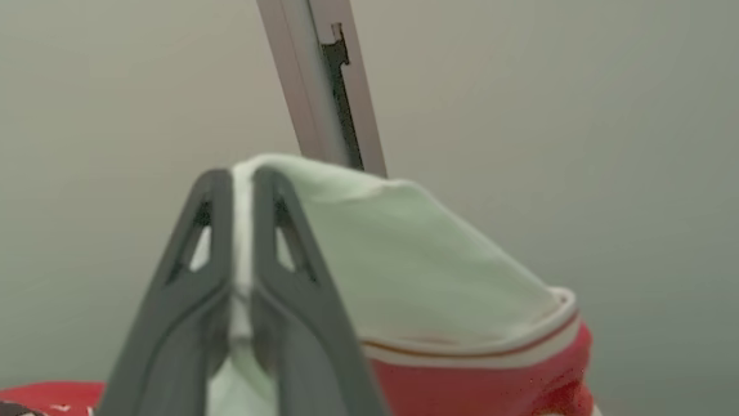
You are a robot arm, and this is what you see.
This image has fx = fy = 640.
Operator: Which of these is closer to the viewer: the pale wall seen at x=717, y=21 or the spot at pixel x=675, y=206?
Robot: the pale wall seen at x=717, y=21
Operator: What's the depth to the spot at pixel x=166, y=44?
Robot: about 48.3 centimeters
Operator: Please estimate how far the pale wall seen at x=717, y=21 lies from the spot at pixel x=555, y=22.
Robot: about 9.8 centimeters
